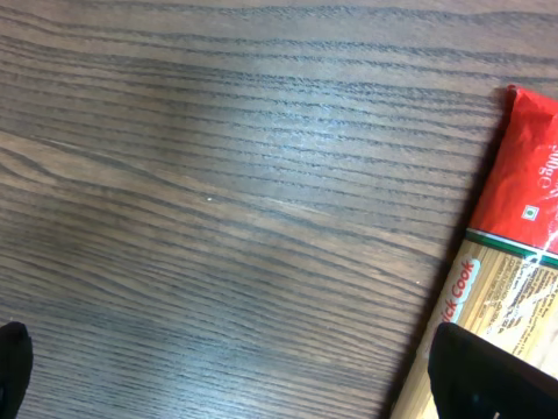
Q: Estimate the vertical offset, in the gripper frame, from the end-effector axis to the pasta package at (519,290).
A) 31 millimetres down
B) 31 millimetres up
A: A
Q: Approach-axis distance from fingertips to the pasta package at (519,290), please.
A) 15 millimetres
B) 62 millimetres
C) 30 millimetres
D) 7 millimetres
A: B
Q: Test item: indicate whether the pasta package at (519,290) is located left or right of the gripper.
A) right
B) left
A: A
